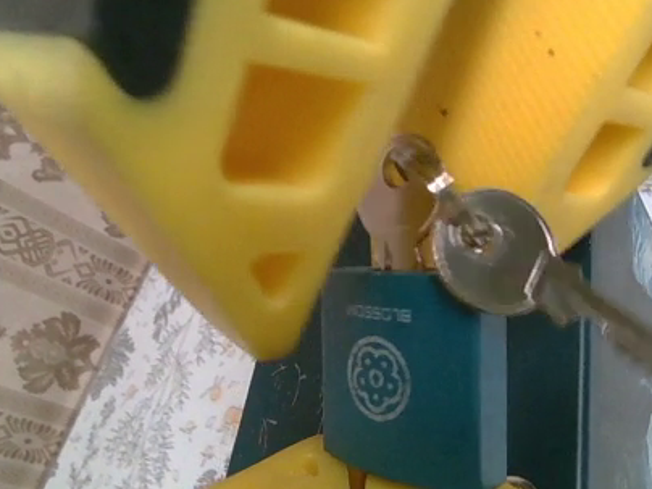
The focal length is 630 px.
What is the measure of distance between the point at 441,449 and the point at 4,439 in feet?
1.710

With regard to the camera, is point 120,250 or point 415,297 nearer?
point 415,297

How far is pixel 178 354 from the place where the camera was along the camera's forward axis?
1.473ft

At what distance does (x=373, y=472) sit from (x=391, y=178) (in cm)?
3.5

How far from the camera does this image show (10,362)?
500 mm

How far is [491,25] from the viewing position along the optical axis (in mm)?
70

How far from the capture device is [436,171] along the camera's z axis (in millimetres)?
73

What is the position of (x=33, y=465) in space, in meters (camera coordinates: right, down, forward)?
(-0.239, 0.180, 0.517)

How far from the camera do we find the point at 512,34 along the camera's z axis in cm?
6.9

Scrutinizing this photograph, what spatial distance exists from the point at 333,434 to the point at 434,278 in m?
0.027

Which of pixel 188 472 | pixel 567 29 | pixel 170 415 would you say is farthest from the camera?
pixel 170 415

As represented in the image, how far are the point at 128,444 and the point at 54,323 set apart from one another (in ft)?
0.461

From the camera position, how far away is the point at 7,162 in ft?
1.602

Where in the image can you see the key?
[517, 267]

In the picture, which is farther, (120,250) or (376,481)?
(120,250)

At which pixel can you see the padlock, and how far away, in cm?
(412,375), 7.3 cm

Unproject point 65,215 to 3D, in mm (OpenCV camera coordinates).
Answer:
(-214, -24, 521)

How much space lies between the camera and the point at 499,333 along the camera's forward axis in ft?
0.236

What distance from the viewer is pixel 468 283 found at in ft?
0.222
